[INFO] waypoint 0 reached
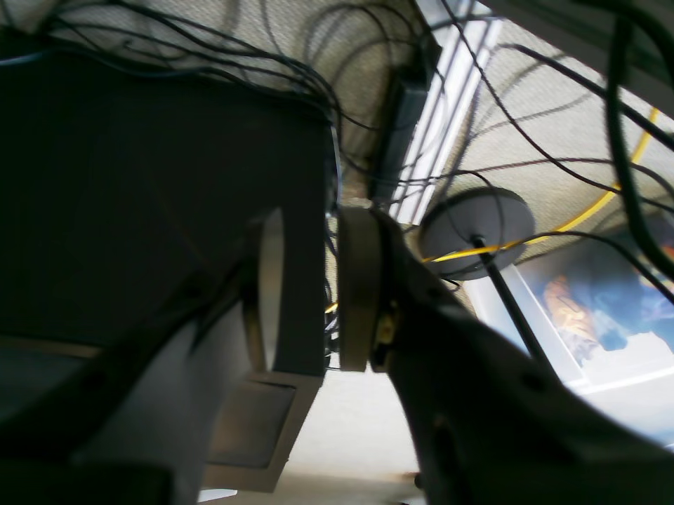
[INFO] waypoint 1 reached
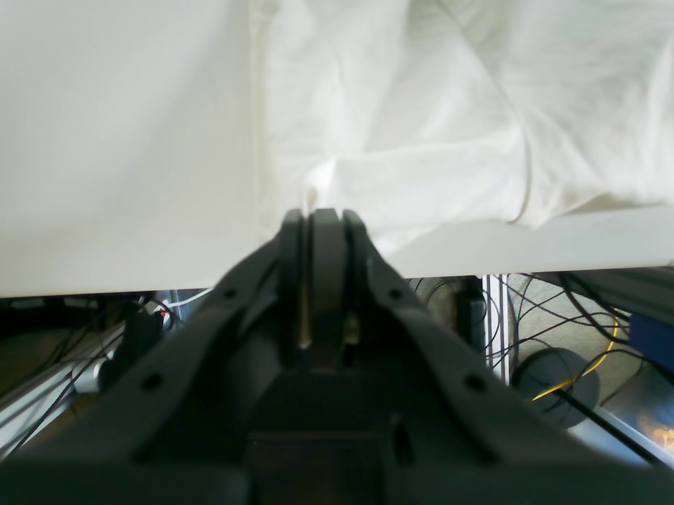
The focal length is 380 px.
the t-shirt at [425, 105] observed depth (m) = 0.190
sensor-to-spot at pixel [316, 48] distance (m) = 0.198
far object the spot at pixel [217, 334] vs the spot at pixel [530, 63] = spot at pixel [530, 63]
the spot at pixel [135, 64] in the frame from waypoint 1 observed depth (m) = 0.211
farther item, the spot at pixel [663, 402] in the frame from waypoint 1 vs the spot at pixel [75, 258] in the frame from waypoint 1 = spot at pixel [663, 402] in the frame from waypoint 1
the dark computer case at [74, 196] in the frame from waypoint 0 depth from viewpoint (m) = 0.303
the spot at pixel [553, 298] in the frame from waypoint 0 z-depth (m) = 0.822
